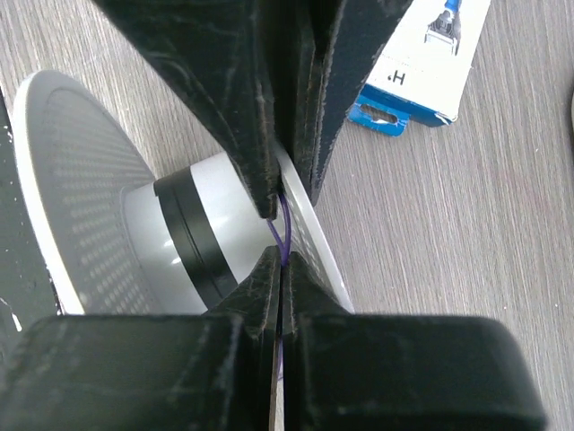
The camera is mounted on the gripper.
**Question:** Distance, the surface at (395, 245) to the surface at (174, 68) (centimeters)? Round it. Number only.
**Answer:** 29

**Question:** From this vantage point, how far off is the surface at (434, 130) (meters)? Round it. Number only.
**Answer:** 0.31

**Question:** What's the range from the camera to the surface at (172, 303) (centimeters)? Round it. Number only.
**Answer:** 15

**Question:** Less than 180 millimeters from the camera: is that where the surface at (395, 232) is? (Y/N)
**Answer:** N

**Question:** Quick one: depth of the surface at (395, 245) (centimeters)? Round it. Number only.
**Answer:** 31

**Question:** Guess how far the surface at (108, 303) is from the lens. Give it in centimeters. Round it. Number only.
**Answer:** 10

